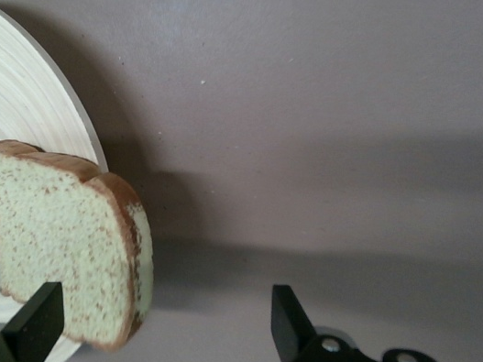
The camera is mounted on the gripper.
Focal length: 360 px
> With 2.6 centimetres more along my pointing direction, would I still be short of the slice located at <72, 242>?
Yes
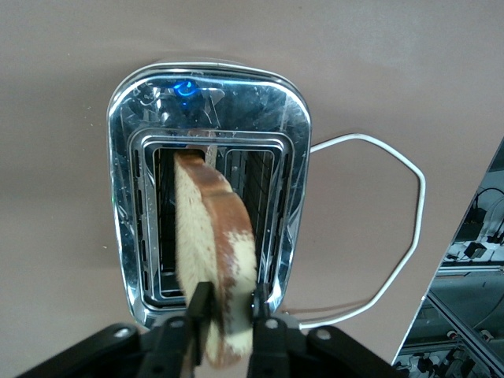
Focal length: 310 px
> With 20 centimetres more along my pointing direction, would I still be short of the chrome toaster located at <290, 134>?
No
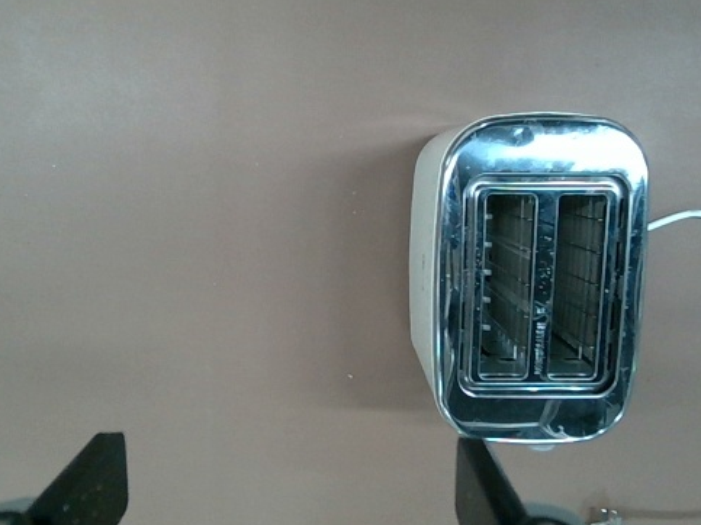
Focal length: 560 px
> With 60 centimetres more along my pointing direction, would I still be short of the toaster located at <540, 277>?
No
